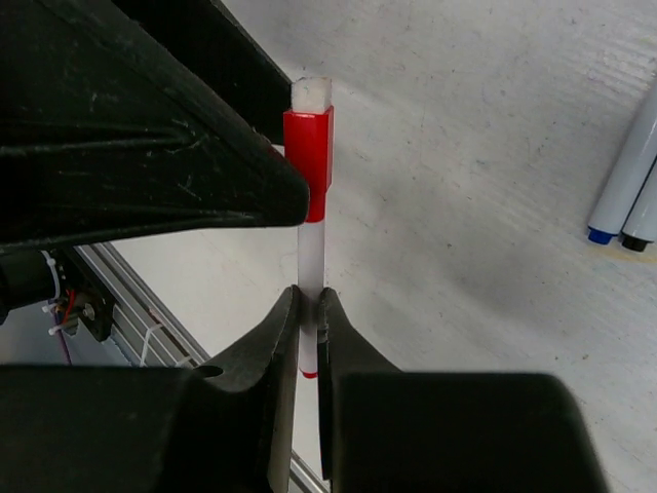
- Give me the depth of the spot at pixel (512, 248).
- About 16.9 cm.
- The spot at pixel (351, 239) is how far from the camera?
- About 21.7 cm.
- Between the spot at pixel (66, 235) and the spot at pixel (512, 248), how far is it?
- About 15.9 cm.
- Range to the spot at pixel (270, 418)?
- About 8.0 cm.
- Which sits in front relative to the camera, the spot at pixel (66, 235) or the spot at pixel (262, 39)?
- The spot at pixel (66, 235).
- Estimate the distance between the camera and the spot at pixel (389, 20).
- About 17.7 cm.
- Camera distance of the spot at pixel (630, 179)?
- About 13.4 cm.
